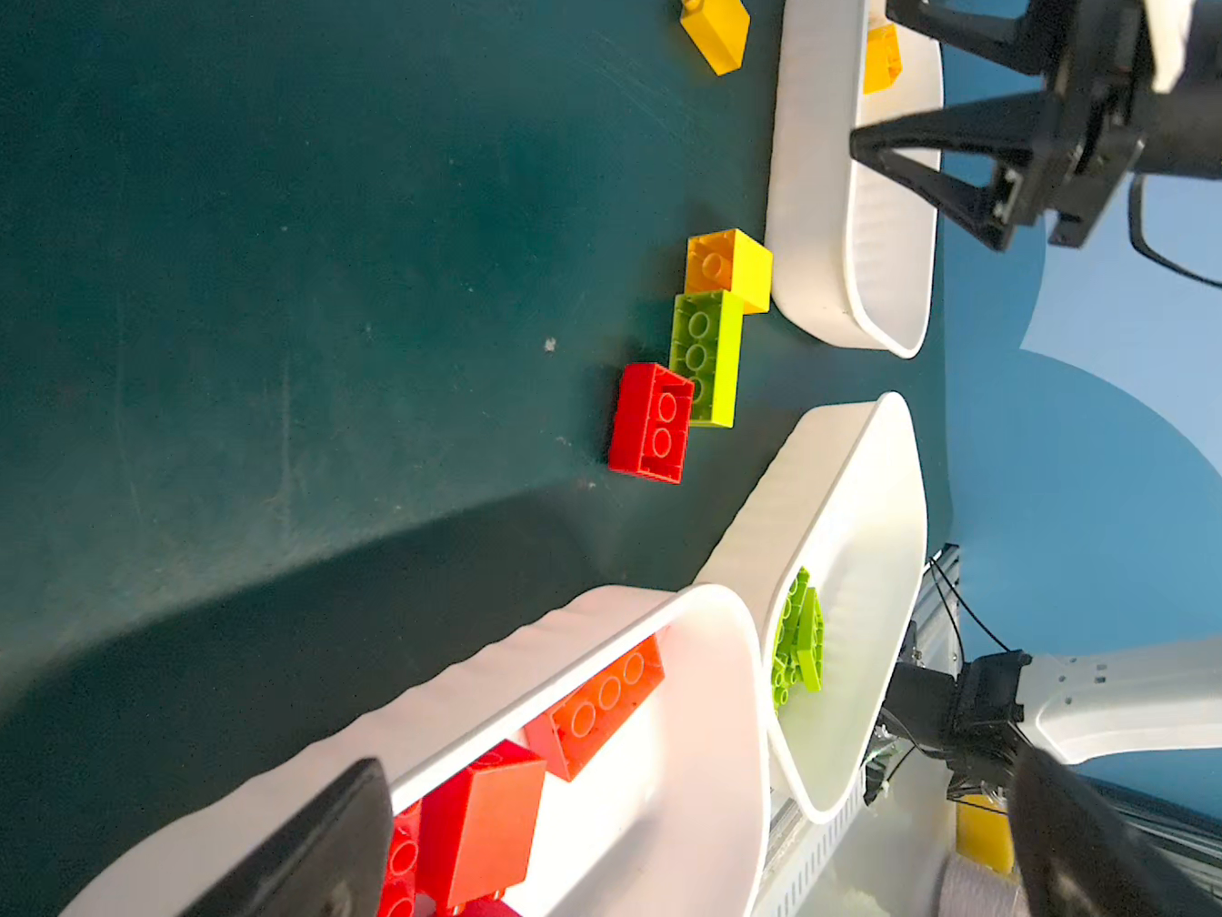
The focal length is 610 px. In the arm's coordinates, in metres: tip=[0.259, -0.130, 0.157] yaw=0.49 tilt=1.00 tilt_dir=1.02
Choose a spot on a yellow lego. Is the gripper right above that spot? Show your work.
Yellow lego: at (715, 16)
Where the gripper would land: (293, 599)
Error right in the image ~ 0.188 m
Error up in the image ~ 0.240 m
Image right, in the arm's axes = (cos(yaw), sin(yaw)) = (cos(0.49), sin(0.49)) = (0.882, 0.471)
Image up, in the arm's axes = (-sin(yaw), cos(yaw)) = (-0.471, 0.882)
Move = error right * image right + error up * image up = 0.188 * (0.882, 0.471) + 0.240 * (-0.471, 0.882) = (0.053, 0.300) m
Goal = tip + move = (0.259, -0.130) + (0.053, 0.300) = (0.312, 0.170) m
Distance to move = sqrt(0.053**2 + 0.300**2) = 0.305 m
Lined up (within 0.02 m)? 0.305 >= 0.02, so no
